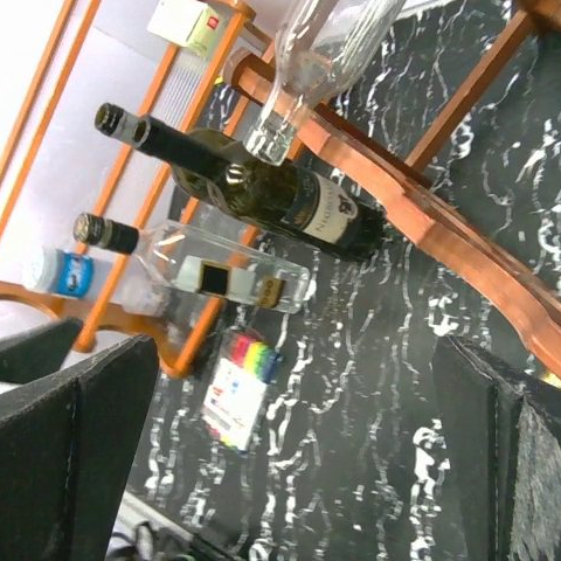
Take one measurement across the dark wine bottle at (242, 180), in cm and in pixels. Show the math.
Real size ≈ 31.4 cm
Edge pixels: (96, 120), (381, 238)
Size in pixels = √((381 − 96)² + (238 − 120)²) = 308 px
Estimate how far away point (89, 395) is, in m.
0.105
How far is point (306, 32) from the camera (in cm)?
29.5
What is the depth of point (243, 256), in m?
0.568
